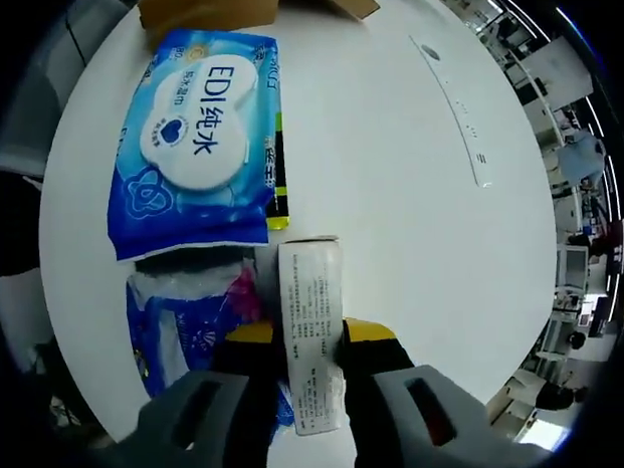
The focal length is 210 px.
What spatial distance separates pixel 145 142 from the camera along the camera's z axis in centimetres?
9.1

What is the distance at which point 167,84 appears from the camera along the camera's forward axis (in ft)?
0.308

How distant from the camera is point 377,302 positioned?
0.163m

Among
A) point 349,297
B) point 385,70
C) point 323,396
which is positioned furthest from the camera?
point 385,70

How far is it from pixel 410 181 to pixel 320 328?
0.155 m

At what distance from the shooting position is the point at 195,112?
0.328 feet

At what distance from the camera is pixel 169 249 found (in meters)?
0.091

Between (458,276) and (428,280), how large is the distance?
50mm

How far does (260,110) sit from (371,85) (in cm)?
14.2

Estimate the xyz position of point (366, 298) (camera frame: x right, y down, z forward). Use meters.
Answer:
(0.044, 0.052, 0.161)

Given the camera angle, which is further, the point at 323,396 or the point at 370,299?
the point at 370,299

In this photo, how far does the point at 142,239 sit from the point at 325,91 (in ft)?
0.622

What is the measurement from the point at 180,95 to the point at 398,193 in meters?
0.189

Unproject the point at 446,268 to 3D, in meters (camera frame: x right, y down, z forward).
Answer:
(0.137, 0.036, 0.182)

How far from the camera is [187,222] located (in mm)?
98

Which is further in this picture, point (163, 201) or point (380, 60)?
point (380, 60)

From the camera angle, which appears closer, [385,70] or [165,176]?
[165,176]

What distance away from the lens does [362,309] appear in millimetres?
160

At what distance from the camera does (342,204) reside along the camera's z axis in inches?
6.36

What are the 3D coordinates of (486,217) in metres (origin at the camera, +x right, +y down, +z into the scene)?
(0.228, -0.020, 0.206)

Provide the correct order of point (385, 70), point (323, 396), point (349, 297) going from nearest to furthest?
point (323, 396) < point (349, 297) < point (385, 70)

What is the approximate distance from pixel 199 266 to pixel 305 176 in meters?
0.100

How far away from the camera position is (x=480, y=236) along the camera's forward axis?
0.200 metres
